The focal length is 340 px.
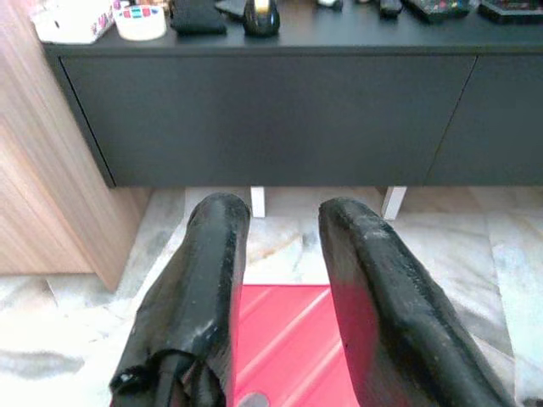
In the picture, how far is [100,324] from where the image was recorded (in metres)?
0.82

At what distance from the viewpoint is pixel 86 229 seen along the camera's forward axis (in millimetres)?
749

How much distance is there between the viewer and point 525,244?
961 millimetres

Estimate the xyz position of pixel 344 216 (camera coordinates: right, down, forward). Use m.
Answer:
(0.018, 0.005, 0.084)

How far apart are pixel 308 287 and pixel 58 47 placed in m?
0.60

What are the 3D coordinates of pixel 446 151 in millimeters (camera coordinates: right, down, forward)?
(399, -101, 760)

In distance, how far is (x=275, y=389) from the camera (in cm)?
31.6

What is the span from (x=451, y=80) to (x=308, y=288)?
1.683 ft

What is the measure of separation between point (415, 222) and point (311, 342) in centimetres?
78.9

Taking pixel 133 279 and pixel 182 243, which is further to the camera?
pixel 133 279

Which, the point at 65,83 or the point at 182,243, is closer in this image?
the point at 182,243

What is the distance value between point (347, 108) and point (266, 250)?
474 mm

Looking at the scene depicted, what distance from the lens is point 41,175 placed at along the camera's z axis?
2.006ft

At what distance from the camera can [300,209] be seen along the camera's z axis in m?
1.09

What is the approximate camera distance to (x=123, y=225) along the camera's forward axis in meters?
0.92

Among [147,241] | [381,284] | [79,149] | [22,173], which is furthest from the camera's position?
[147,241]

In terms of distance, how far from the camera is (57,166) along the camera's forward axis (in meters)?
0.66

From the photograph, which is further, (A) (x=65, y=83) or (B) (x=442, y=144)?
(B) (x=442, y=144)

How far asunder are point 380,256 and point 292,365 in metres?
0.31

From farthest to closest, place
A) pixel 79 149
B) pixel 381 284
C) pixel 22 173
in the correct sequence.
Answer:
pixel 79 149, pixel 22 173, pixel 381 284

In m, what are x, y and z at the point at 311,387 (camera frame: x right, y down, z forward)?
(0.040, 0.179, 0.317)

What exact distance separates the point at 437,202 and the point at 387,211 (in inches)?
7.88

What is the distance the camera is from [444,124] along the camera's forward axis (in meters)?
0.71
